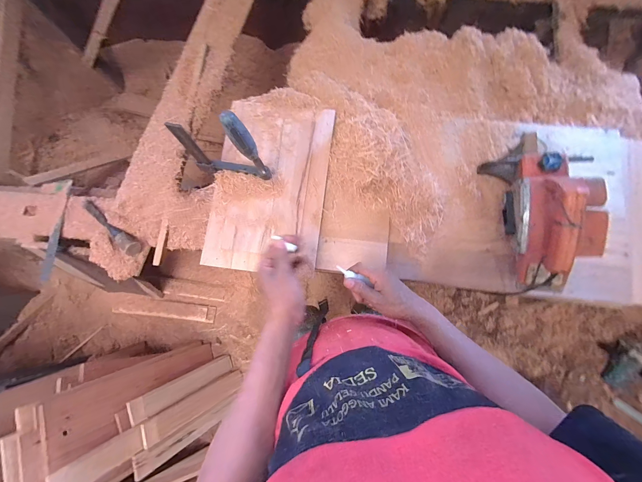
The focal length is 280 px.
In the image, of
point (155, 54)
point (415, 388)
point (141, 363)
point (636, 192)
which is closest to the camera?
point (415, 388)

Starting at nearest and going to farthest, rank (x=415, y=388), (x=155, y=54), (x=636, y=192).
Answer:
(x=415, y=388), (x=636, y=192), (x=155, y=54)

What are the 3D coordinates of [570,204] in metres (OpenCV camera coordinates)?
(0.389, -0.056, 0.438)

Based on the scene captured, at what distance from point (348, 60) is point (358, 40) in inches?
2.44

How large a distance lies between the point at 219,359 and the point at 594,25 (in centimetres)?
243.3

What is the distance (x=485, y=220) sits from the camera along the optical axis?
635 millimetres

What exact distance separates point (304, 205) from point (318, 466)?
483 millimetres

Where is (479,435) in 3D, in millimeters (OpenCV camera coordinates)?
(114, 140, 202)

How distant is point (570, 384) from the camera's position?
1390 mm

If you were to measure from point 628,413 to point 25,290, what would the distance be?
320.1cm

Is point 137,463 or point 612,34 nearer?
point 137,463

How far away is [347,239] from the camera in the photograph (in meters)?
0.620

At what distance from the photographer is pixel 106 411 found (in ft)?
3.202

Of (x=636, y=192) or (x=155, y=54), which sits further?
(x=155, y=54)

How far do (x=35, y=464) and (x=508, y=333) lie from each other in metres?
1.854

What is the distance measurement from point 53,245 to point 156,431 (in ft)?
2.341

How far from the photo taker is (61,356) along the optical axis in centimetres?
146.3

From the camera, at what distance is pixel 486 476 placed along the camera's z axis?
17.4 centimetres

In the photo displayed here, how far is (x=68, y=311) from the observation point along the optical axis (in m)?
1.465

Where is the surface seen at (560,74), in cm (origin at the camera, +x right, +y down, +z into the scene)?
(63.0, -43.9, 73.8)

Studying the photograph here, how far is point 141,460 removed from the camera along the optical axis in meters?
0.948

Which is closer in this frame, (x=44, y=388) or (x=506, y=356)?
(x=44, y=388)

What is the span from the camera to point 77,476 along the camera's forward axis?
0.810 metres
